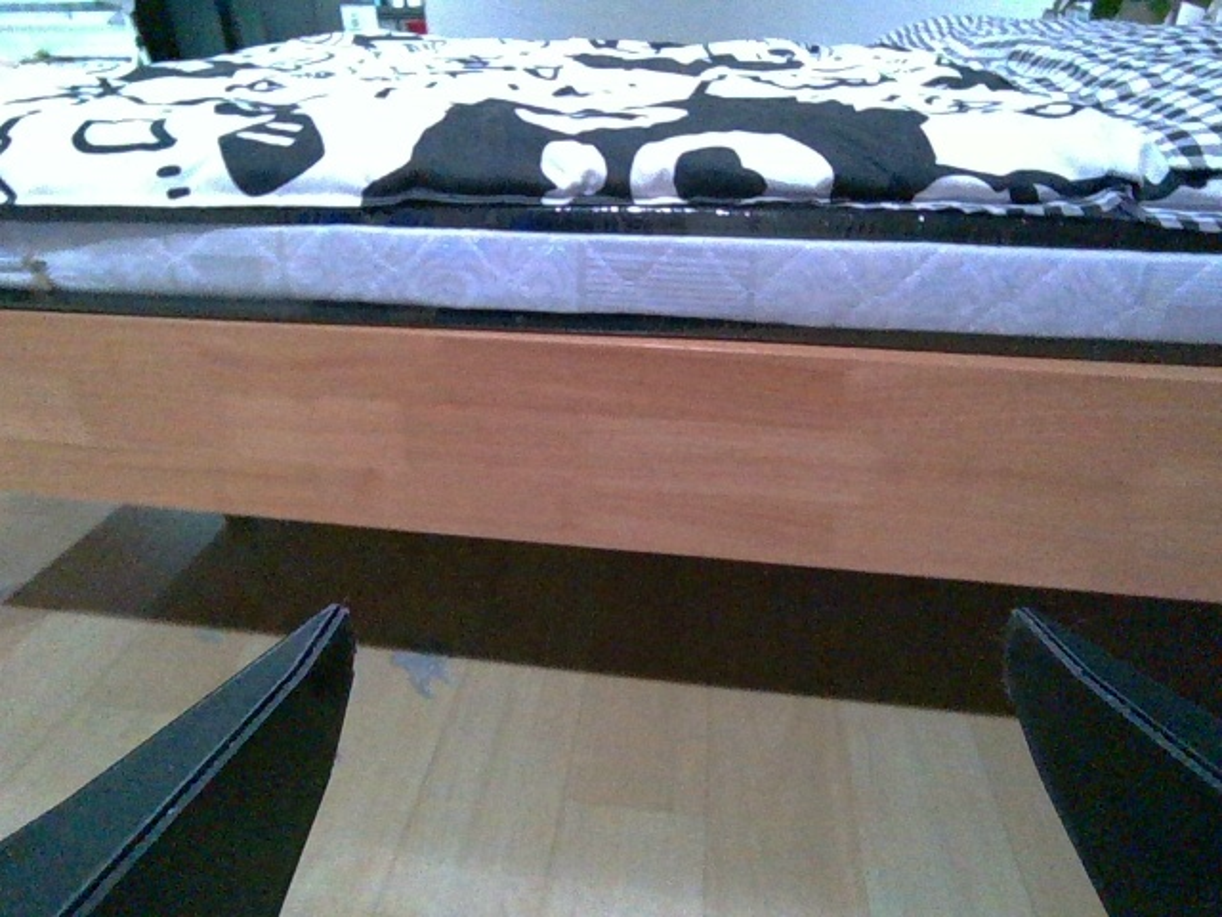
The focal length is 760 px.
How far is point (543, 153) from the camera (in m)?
0.509
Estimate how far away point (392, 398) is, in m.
0.547
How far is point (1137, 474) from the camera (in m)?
0.492
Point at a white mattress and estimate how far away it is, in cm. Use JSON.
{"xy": [791, 281], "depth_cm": 48.7}
